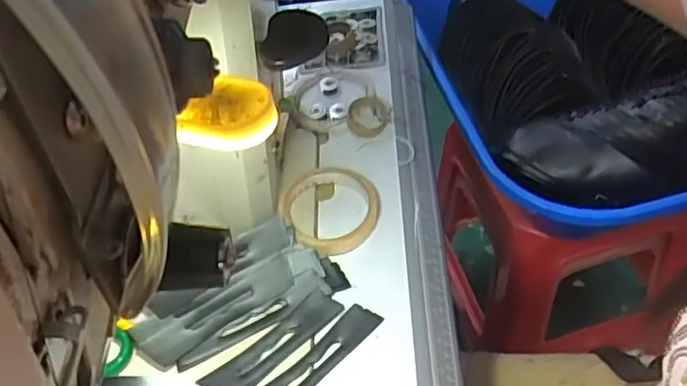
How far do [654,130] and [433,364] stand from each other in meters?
0.427

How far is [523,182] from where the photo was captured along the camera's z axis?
28.69 inches

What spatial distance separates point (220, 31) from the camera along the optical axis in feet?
1.216

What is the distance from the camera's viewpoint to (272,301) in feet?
1.659

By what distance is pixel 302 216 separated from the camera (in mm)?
583

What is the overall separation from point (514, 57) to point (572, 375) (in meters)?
0.447

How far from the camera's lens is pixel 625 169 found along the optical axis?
666mm

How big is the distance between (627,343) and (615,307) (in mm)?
339

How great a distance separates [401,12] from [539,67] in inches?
7.76

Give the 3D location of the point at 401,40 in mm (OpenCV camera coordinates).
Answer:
(69, -182, 735)

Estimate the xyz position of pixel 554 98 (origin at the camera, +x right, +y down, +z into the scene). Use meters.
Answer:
(0.268, -0.120, 0.782)

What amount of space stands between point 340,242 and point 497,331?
1.885ft

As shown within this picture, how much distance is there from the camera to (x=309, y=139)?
2.071 feet

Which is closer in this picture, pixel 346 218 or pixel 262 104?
pixel 262 104

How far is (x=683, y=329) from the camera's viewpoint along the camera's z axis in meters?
0.308

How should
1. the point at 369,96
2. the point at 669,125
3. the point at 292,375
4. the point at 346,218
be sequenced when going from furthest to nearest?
the point at 669,125 > the point at 369,96 > the point at 346,218 > the point at 292,375

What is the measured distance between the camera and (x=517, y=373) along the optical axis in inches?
23.58

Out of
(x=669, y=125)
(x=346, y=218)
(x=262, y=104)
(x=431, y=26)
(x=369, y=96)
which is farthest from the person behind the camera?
(x=431, y=26)

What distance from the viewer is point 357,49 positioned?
707 millimetres

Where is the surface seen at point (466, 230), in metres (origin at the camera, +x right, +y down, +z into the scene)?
(0.280, 0.086, 1.405)

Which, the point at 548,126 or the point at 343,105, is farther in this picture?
the point at 548,126

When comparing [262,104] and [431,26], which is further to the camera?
[431,26]

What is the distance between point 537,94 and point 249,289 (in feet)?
1.567
